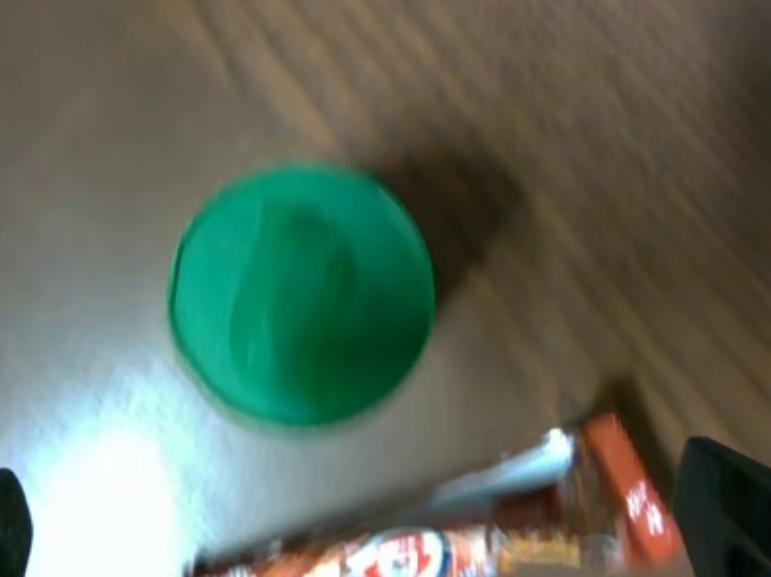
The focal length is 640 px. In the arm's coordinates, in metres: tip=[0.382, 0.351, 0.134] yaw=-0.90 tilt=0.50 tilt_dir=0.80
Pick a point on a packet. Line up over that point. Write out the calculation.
Packet: at (563, 507)
Where the gripper would land: (355, 438)
Gap right in the image ~ 0.064 m
Gap up in the image ~ -0.032 m
Image right, in the arm's axes = (cos(yaw), sin(yaw)) = (cos(-0.90), sin(-0.90)) = (0.622, -0.783)
Image up, in the arm's axes = (-sin(yaw), cos(yaw)) = (0.783, 0.622)
Move = gap right * image right + gap up * image up = 0.064 * (0.622, -0.783) + (-0.032) * (0.783, 0.622) = (0.015, -0.070) m
Goal = tip + move = (0.382, 0.351) + (0.015, -0.070) = (0.397, 0.281) m
Distance to move = sqrt(0.015**2 + (-0.070)**2) = 0.072 m
Already lined up (within 0.02 m)? 0.072 >= 0.02, so no
